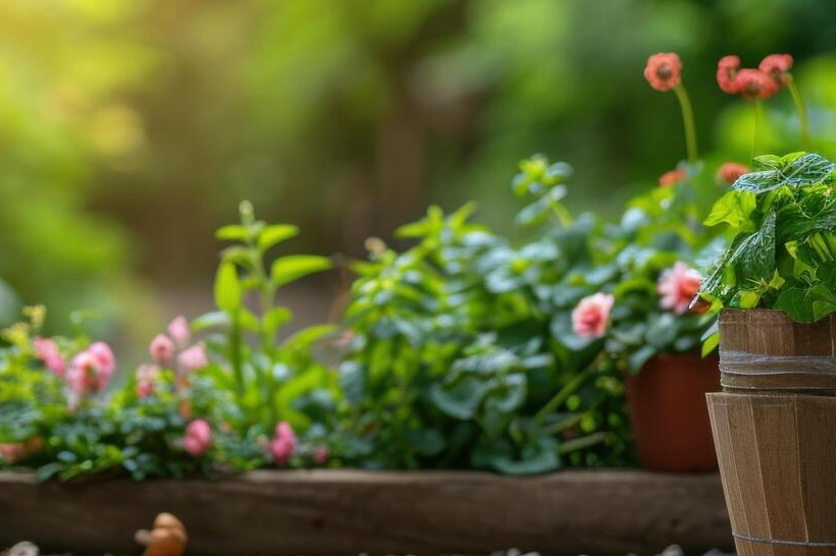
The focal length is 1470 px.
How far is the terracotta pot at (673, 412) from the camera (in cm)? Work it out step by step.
Endpoints: (673, 354), (673, 473)
Real span ≈ 21.1 cm
Span in pixels = 473 - 354 = 119 px
Depth = focal length × real span / span in pixels = 1470 × 21.1 / 119 = 260.6 cm
